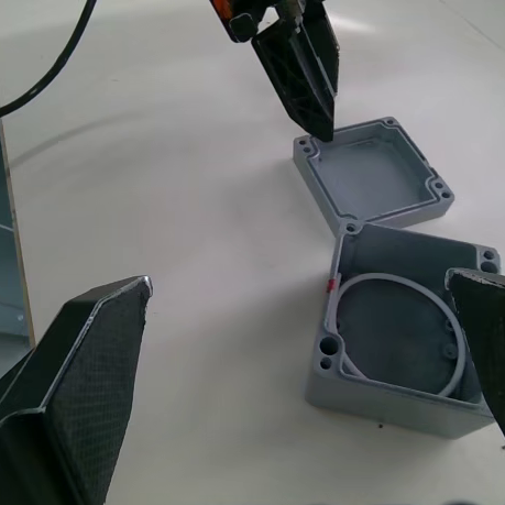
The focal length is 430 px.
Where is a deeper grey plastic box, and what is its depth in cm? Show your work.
Position in the image: (395, 335)
Edges: (395, 423), (432, 237)
Size in the image = √((432 − 395)² + (423 − 237)²) = 190 px
Real size ≈ 8.2 cm
Distance from the camera = focal length × real size / size in the image = 430 × 8.2 / 190 = 18.6 cm
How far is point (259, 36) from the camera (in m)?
0.20
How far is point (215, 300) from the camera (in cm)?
22.0
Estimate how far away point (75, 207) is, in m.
0.25
